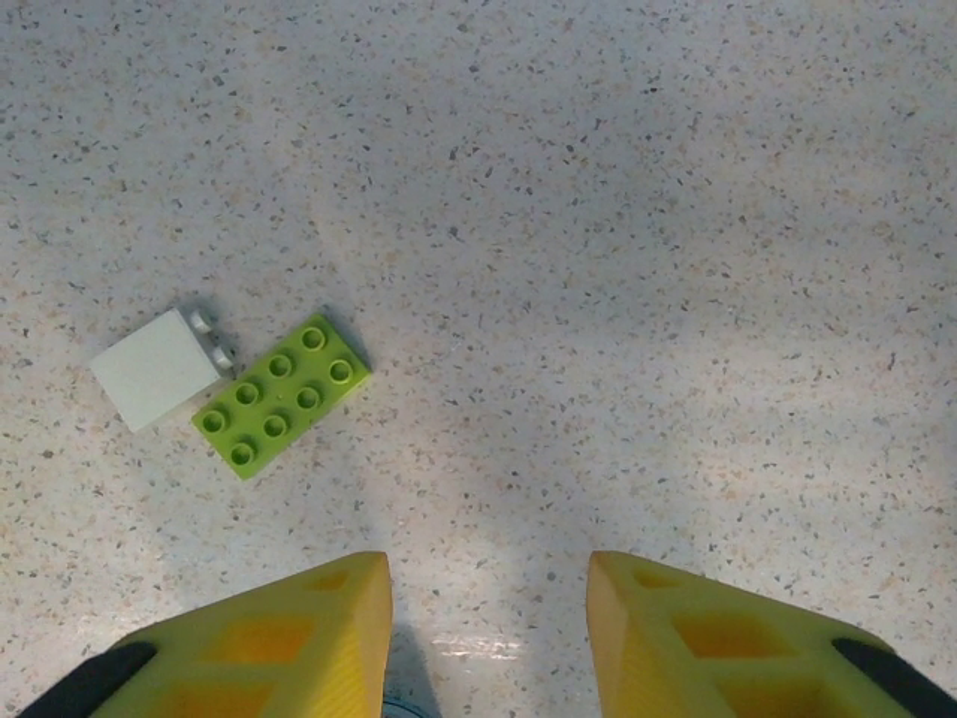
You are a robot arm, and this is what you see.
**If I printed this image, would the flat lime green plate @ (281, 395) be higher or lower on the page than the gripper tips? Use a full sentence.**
The flat lime green plate @ (281, 395) is higher in the image.

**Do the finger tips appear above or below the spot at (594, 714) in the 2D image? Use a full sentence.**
The finger tips appear above the spot at (594, 714) in the 2D image.

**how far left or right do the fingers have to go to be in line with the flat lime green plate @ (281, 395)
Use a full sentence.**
Lining my fingers up with the flat lime green plate takes a sideways move of 3.0 in left.

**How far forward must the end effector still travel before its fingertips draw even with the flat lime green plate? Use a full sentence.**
The axial distance from the jaws to the flat lime green plate is 4.9 in.

